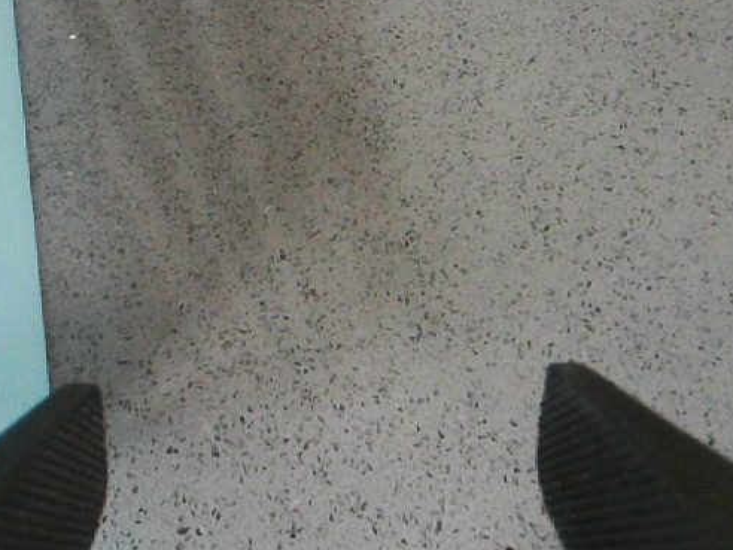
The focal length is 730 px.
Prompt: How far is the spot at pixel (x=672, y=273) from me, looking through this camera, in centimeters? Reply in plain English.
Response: The spot at pixel (x=672, y=273) is at a depth of 28.7cm.

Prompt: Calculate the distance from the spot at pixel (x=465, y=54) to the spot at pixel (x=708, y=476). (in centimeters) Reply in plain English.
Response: The spot at pixel (x=465, y=54) and the spot at pixel (x=708, y=476) sit about 29.5cm from each other.

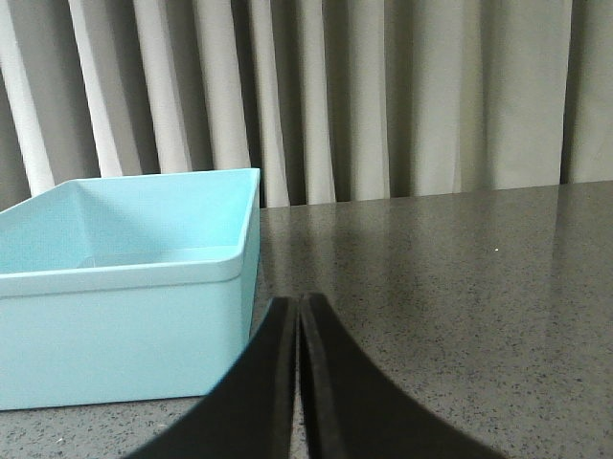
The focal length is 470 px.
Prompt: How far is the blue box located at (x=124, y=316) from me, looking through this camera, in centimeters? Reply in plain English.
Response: The blue box located at (x=124, y=316) is at a depth of 29.2cm.

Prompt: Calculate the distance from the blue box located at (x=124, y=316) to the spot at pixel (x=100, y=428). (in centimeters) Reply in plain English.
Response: The blue box located at (x=124, y=316) and the spot at pixel (x=100, y=428) sit about 7.4cm from each other.

